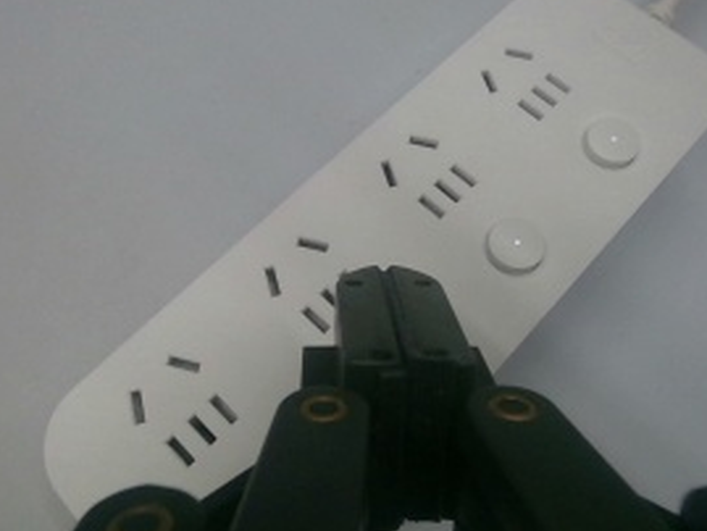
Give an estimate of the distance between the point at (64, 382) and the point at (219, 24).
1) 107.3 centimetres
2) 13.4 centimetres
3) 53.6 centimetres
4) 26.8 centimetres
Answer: 2
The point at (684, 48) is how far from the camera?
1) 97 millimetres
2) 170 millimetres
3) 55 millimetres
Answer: 2
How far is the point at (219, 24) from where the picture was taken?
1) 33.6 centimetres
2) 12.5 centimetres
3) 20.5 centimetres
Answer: 3
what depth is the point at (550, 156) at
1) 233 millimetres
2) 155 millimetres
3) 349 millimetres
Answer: 2
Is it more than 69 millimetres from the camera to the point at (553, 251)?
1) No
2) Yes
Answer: 2
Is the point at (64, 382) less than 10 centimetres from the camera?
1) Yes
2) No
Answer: 2
